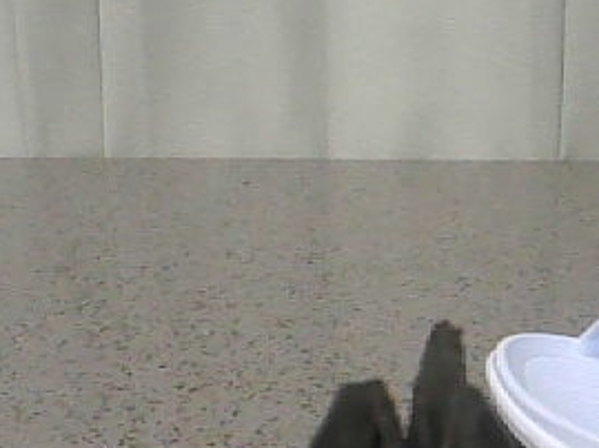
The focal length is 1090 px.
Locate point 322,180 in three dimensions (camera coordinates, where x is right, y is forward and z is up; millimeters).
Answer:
(15, 706, 28)

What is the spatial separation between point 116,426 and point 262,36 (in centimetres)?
40.8

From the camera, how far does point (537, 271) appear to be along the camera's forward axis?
522 millimetres

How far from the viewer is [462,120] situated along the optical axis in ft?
2.424

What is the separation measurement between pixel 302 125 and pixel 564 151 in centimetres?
18.2

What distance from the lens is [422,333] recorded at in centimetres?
45.2

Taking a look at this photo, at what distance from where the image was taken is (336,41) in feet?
2.411

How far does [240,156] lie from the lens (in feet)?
2.519

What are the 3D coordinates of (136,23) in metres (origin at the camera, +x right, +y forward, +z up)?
(-0.108, 0.746, 0.135)

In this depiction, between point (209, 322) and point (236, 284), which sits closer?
point (209, 322)

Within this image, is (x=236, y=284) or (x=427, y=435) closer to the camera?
(x=427, y=435)

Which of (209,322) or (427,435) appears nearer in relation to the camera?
(427,435)

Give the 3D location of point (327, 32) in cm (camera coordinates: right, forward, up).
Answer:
(1.9, 73.4, 12.9)

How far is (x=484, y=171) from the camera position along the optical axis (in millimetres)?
719

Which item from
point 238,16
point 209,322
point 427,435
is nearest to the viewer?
point 427,435

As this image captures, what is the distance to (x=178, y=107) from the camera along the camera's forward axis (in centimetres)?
76.2

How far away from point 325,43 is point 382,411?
0.636 metres

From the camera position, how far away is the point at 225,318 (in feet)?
1.568

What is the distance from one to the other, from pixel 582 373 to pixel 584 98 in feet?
1.298

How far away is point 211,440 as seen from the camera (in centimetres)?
37.2

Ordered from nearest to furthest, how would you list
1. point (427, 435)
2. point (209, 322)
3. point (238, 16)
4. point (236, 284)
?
point (427, 435) → point (209, 322) → point (236, 284) → point (238, 16)

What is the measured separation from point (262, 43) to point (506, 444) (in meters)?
0.653

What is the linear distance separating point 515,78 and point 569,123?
48 mm
